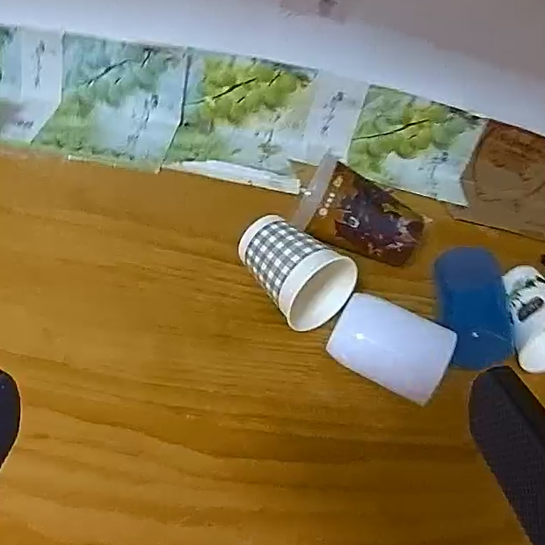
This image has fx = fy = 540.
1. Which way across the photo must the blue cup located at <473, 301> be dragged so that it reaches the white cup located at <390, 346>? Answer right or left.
Left
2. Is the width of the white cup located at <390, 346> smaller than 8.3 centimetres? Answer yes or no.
Yes
